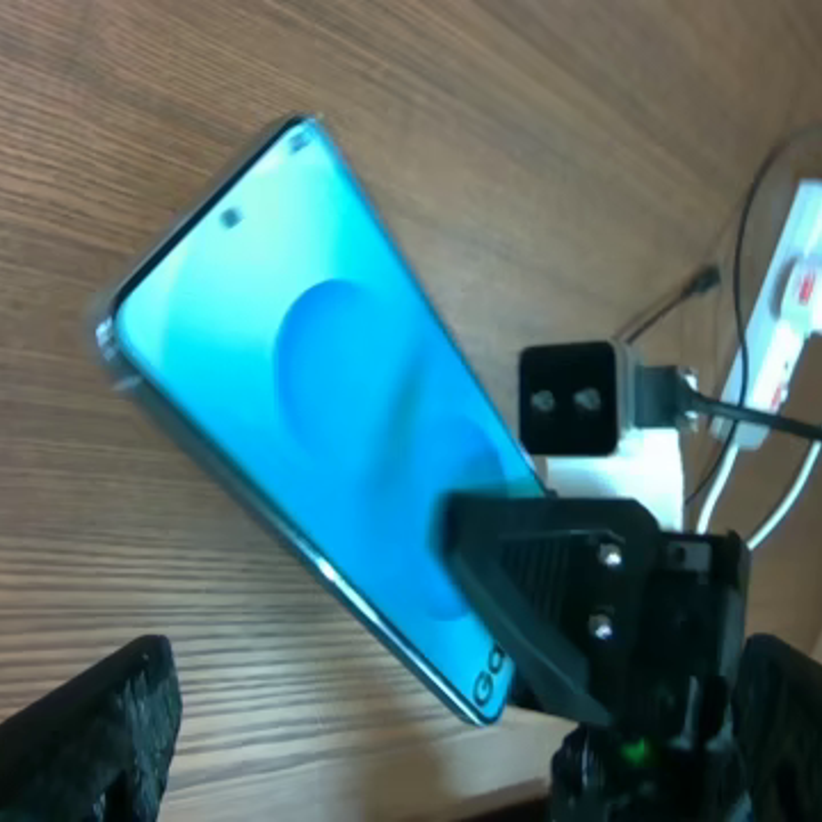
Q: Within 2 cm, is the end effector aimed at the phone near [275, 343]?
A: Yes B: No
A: B
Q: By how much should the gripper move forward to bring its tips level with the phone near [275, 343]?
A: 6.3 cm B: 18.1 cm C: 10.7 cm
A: A
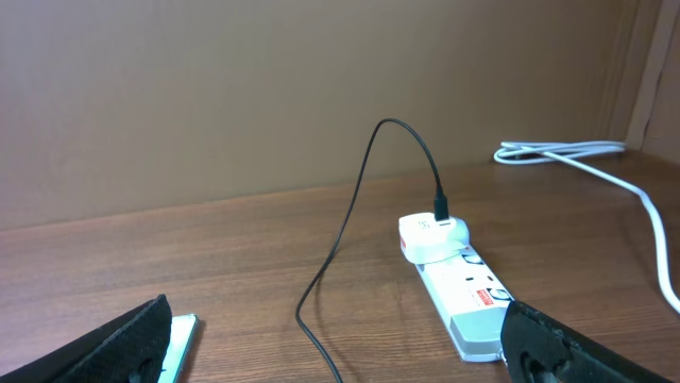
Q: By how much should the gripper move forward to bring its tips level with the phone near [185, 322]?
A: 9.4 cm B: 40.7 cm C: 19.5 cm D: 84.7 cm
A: C
